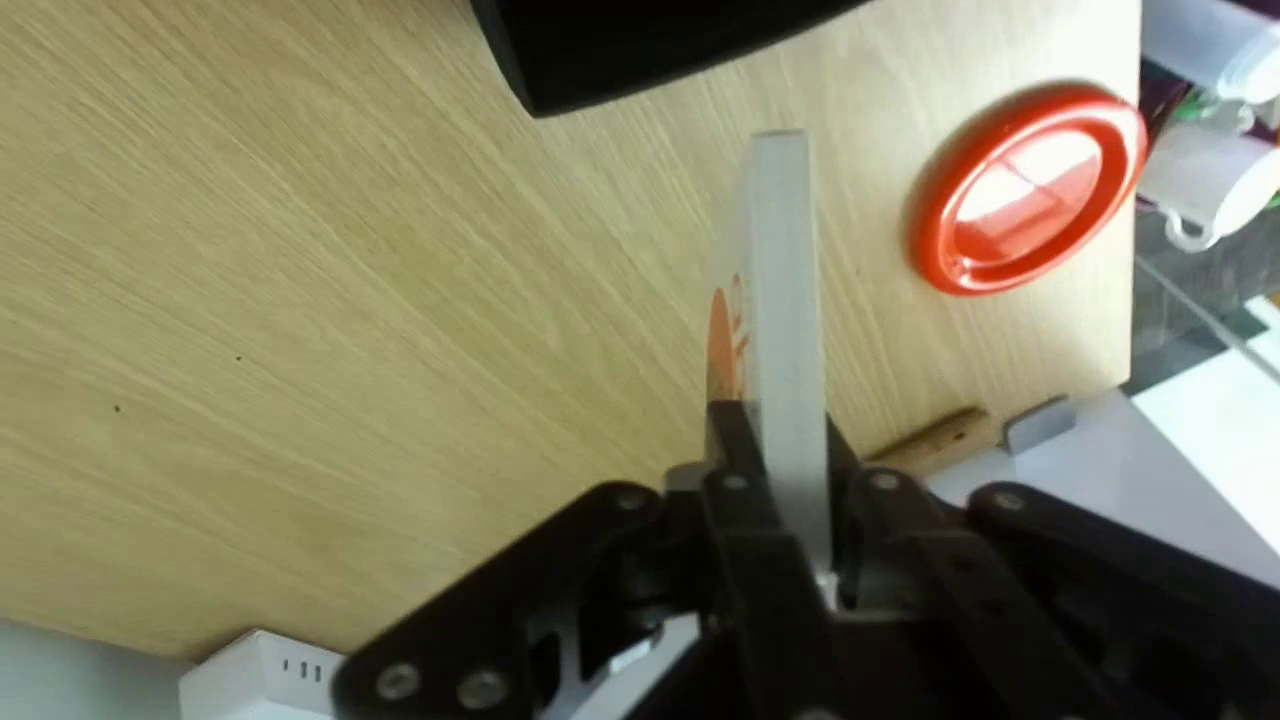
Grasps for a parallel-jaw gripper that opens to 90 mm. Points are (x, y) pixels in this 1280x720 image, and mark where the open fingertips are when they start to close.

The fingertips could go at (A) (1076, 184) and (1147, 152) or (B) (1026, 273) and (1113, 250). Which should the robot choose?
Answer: A

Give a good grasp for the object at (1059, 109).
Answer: [[1061, 191], [1154, 169]]

